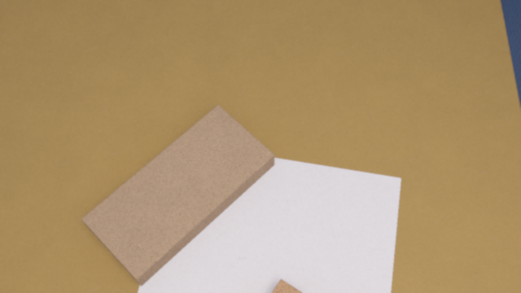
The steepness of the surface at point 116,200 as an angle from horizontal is 0°.
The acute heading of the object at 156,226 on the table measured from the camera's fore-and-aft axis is 47°.
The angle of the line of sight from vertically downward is 27°.
